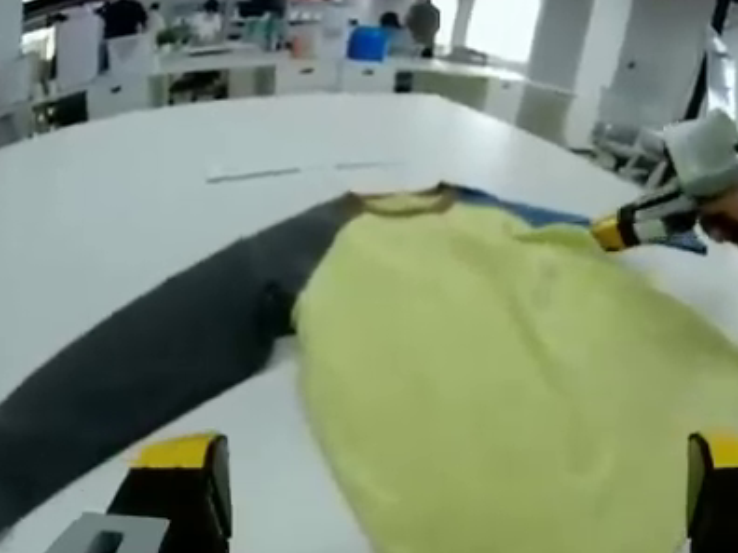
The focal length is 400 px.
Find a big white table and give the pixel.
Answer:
(68,235)

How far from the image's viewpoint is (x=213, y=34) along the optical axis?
14.908ft

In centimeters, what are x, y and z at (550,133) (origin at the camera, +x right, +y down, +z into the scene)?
(181.0, -149.7, 356.3)

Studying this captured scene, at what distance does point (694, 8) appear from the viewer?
2581 mm

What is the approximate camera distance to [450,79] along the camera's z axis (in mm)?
3023

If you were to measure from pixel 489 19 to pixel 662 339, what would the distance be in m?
6.094

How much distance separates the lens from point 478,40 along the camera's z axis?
16.500 feet

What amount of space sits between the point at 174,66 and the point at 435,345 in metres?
2.605

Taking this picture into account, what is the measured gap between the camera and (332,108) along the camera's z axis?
0.875 m

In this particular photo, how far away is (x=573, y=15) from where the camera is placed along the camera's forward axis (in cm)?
313.8

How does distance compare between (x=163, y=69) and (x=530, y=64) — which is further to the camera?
(x=530, y=64)

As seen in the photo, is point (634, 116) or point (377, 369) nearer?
point (377, 369)

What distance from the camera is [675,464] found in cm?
16.8

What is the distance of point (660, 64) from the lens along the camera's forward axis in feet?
10.518

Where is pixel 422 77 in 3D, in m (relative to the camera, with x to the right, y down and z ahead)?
(0.422, -1.850, 3.331)

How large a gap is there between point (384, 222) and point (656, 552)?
357 mm

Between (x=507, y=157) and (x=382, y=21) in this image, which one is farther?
(x=382, y=21)

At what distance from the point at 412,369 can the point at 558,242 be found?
0.237 m

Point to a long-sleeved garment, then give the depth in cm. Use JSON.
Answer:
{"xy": [494, 393], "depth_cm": 22.4}
